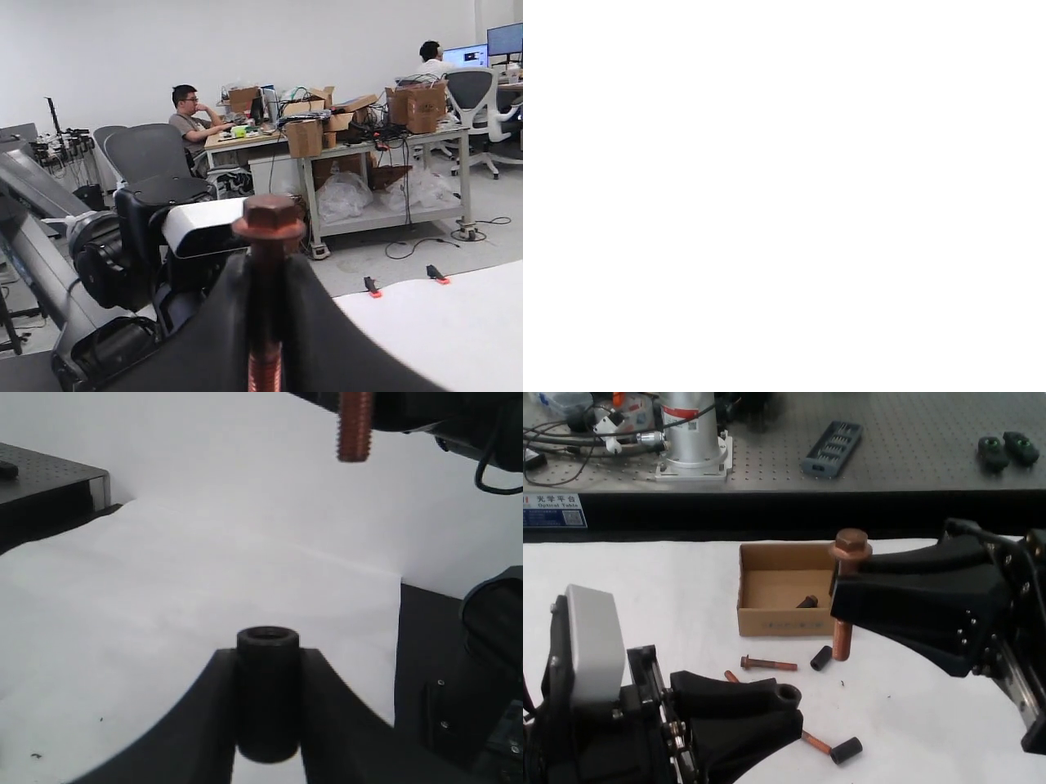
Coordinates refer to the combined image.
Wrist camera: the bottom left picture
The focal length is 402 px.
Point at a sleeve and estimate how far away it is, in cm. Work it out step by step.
Position in the image: (267, 698)
Endpoints: (266, 763), (269, 627)
Size in the image = sqrt((269 - 266)**2 + (763 - 627)**2) = 136 px
Actual size ~ 3.5 cm
Distance from the camera = focal length * actual size / size in the image = 402 * 3.5 / 136 = 10.3 cm
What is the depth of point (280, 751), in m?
0.106
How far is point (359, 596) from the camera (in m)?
0.654
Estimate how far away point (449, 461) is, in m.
0.647
